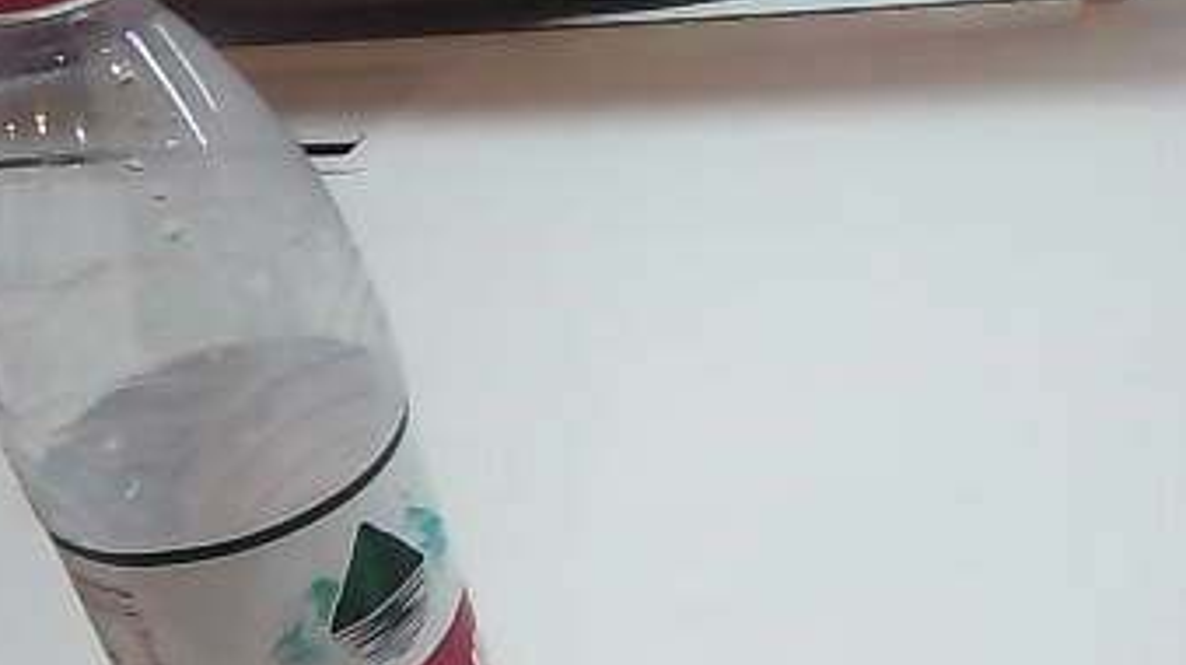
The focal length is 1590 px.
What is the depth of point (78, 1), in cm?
22.0
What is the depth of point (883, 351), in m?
0.50
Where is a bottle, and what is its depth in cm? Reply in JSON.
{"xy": [187, 369], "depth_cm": 23.7}
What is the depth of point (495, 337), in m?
0.55
